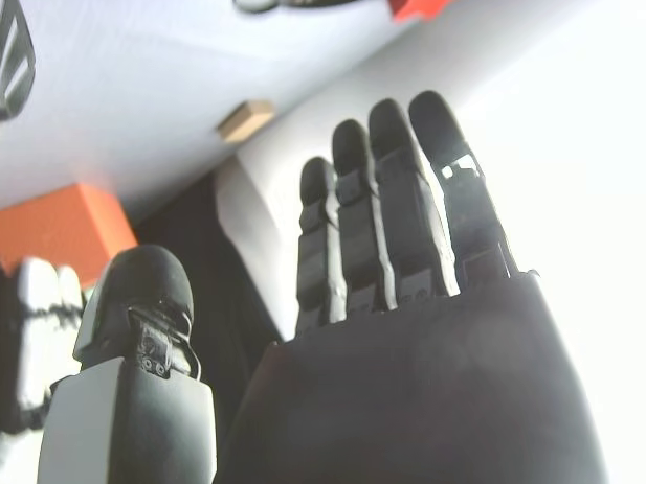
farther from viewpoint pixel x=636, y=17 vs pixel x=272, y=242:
pixel x=272, y=242
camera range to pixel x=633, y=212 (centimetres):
28.4
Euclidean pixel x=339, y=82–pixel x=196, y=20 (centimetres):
18.6
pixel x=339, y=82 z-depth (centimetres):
36.3
